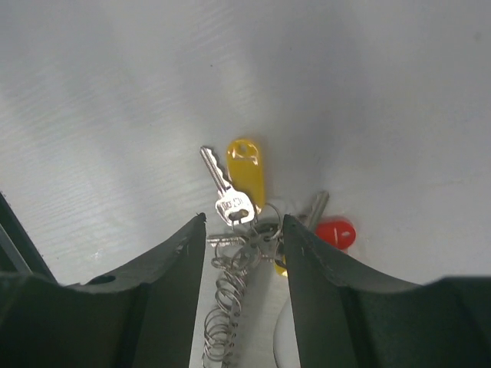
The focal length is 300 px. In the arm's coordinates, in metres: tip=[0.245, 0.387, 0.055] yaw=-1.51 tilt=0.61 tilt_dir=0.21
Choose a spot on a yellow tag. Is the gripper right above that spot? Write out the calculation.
Yellow tag: pixel (244, 159)
Where the gripper would land: (250, 199)
Error right in the picture ≈ -0.003 m
Error up in the picture ≈ 0.025 m
Picture right, in the arm's axes = (cos(yaw), sin(yaw)) = (cos(-1.51), sin(-1.51)) = (0.061, -0.998)
Picture up, in the arm's axes = (-sin(yaw), cos(yaw)) = (0.998, 0.061)
Move = error right × picture right + error up × picture up = -0.003 × (0.061, -0.998) + 0.025 × (0.998, 0.061) = (0.025, 0.005) m
Goal = tip + move = (0.245, 0.387) + (0.025, 0.005) = (0.270, 0.392) m
Length of the move = √(0.025² + 0.005²) = 0.025 m
Lined up (within 0.02 m)? 0.025 ≥ 0.02, so no
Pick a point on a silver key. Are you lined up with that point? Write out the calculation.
Silver key: pixel (234, 206)
Where the gripper would land: (250, 199)
Error right in the picture ≈ -0.010 m
Error up in the picture ≈ -0.006 m
Picture right, in the arm's axes = (cos(yaw), sin(yaw)) = (cos(-1.51), sin(-1.51)) = (0.061, -0.998)
Picture up, in the arm's axes = (-sin(yaw), cos(yaw)) = (0.998, 0.061)
Move = error right × picture right + error up × picture up = -0.010 × (0.061, -0.998) + (-0.006) × (0.998, 0.061) = (-0.007, 0.010) m
Goal = tip + move = (0.245, 0.387) + (-0.007, 0.010) = (0.238, 0.397) m
Length of the move = √((-0.007)² + 0.010²) = 0.012 m
Lined up (within 0.02 m)? 0.012 < 0.02, so yes
